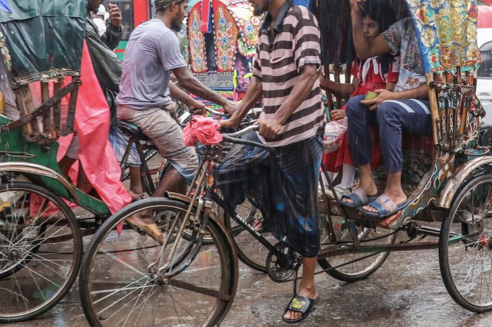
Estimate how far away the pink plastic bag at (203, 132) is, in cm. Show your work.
Edges: (182, 137), (222, 137)
Real size ≈ 18.7 cm
Apparent size = 222 − 182 = 40 px
Focal length ≈ 940 px
Depth = focal length × real size / apparent size = 940 × 18.7 / 40 = 439.4 cm
